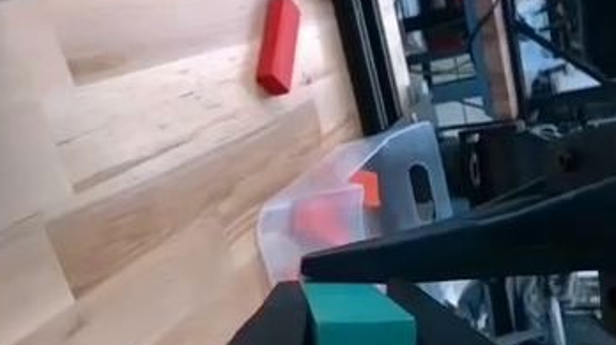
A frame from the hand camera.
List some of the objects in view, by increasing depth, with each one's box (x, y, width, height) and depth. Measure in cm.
- orange block: [350, 170, 31, 37], 48.4 cm
- clear plastic bin: [257, 122, 194, 161], 52.8 cm

